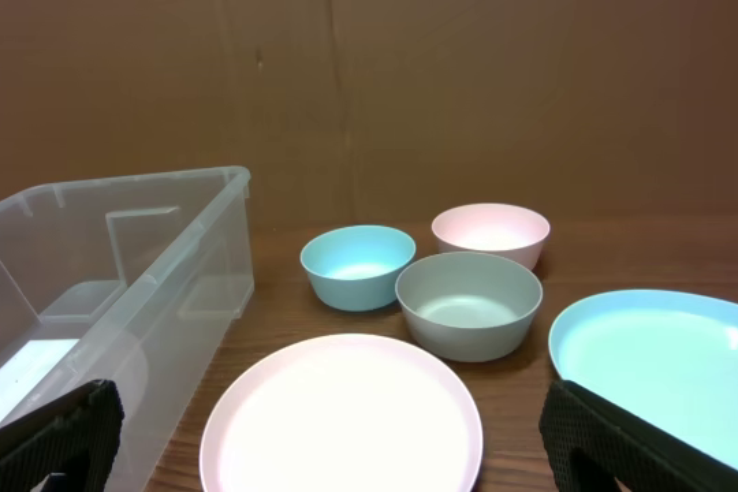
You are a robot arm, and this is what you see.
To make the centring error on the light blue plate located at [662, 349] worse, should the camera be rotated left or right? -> left
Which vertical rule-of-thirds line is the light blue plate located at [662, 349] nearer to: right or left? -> right
